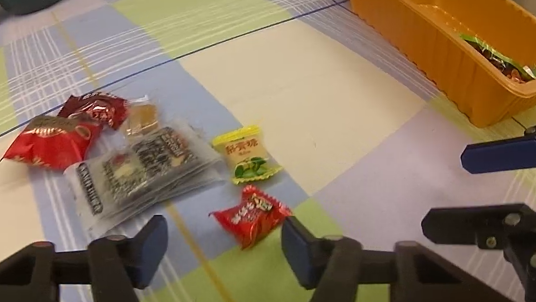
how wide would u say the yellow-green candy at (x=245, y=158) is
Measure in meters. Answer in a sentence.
Width-wise, the yellow-green candy at (x=245, y=158) comes in at 0.03 m.
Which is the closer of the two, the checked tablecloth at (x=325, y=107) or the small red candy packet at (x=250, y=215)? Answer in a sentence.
Comparing the checked tablecloth at (x=325, y=107) with the small red candy packet at (x=250, y=215), the nearer to the camera is the small red candy packet.
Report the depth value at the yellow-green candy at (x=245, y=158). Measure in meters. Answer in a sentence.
The z-distance from the camera to the yellow-green candy at (x=245, y=158) is 0.20 m.
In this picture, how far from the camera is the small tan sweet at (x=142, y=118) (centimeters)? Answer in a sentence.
The small tan sweet at (x=142, y=118) is at a depth of 23 cm.
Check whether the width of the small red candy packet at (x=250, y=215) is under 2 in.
Yep
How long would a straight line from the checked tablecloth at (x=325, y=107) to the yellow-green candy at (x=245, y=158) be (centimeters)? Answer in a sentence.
A string stretched from the checked tablecloth at (x=325, y=107) to the yellow-green candy at (x=245, y=158) would measure 9 cm.
